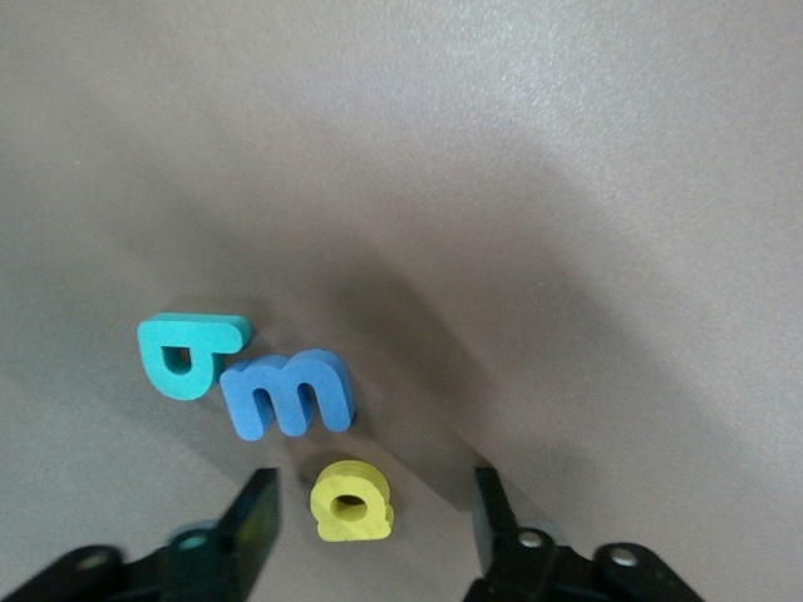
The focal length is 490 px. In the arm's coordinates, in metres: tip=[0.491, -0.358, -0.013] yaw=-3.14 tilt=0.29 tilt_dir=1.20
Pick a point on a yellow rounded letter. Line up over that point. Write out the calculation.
Yellow rounded letter: at (353, 502)
Spot straight below the gripper: (374, 490)
Gap right in the image ≈ -0.006 m
Gap up in the image ≈ -0.001 m
Image right, in the arm's axes = (cos(yaw), sin(yaw)) = (cos(-3.14), sin(-3.14)) = (-1.000, -0.002)
Image up, in the arm's axes = (-sin(yaw), cos(yaw)) = (0.002, -1.000)
Move = gap right · image right + gap up · image up = -0.006 · (-1.000, -0.002) + (-0.001) · (0.002, -1.000) = (0.006, 0.001) m
New position = tip + move = (0.491, -0.358) + (0.006, 0.001) = (0.497, -0.357) m
Distance to move = √(0.006² + 0.001²) = 0.006 m
Already lined up (within 0.02 m)? 0.006 < 0.02, so yes
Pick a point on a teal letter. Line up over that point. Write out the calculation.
Teal letter: at (187, 355)
Spot straight below the gripper: (374, 490)
Gap right in the image ≈ -0.054 m
Gap up in the image ≈ 0.052 m
Image right, in the arm's axes = (cos(yaw), sin(yaw)) = (cos(-3.14), sin(-3.14)) = (-1.000, -0.002)
Image up, in the arm's axes = (-sin(yaw), cos(yaw)) = (0.002, -1.000)
Move = gap right · image right + gap up · image up = -0.054 · (-1.000, -0.002) + 0.052 · (0.002, -1.000) = (0.054, -0.052) m
New position = tip + move = (0.491, -0.358) + (0.054, -0.052) = (0.545, -0.410) m
Distance to move = √(0.054² + (-0.052)²) = 0.075 m
Already lined up (within 0.02 m)? 0.075 ≥ 0.02, so no
